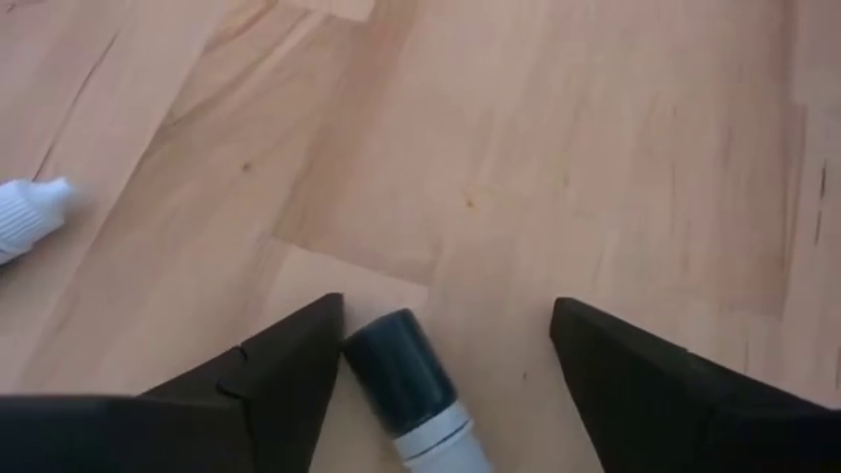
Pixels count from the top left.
Q: Relative to my fingertips, how far to the side is the small dark-capped bottle seen at (400, 368)?
A: Left: 1.4 centimeters.
Q: Relative to my fingertips, how far to the side is the cap seen at (388, 338)?
A: Left: 1.7 centimeters.
Q: How far away does the cap seen at (388, 338) sit from the point where this was shot?
A: 9.2 centimeters.
Q: From the hand camera, give the small dark-capped bottle seen at (400, 368)'s vertical offset from the gripper centerline.
A: Down: 0.2 centimeters.
